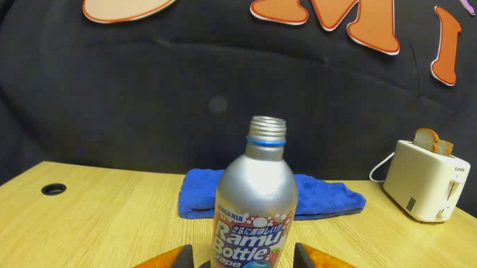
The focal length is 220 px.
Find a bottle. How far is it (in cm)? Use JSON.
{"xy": [253, 215], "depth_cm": 14.7}
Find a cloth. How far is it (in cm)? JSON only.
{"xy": [321, 196], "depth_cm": 39.7}
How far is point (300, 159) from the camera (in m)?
0.526
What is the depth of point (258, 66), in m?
0.417
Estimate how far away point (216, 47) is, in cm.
39.3
